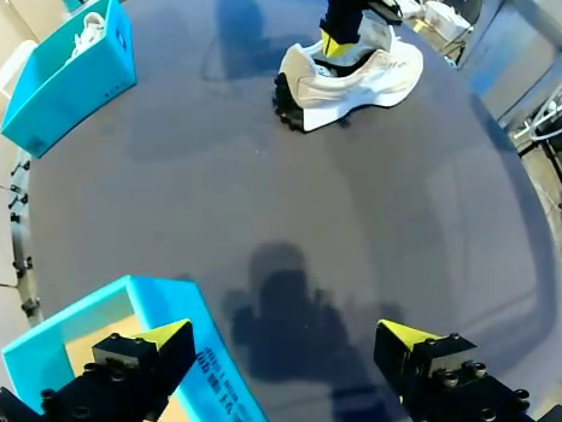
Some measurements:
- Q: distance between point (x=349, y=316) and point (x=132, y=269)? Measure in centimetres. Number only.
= 29.7
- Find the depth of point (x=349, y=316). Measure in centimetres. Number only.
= 28.5
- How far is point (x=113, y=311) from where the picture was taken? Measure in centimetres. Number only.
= 22.1
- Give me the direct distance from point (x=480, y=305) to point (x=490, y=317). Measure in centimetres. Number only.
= 3.4
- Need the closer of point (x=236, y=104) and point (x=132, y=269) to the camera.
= point (x=132, y=269)
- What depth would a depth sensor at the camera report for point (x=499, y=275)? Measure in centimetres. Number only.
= 28.8
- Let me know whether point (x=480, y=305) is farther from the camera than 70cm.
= no
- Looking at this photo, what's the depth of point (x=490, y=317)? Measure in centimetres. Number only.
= 27.1
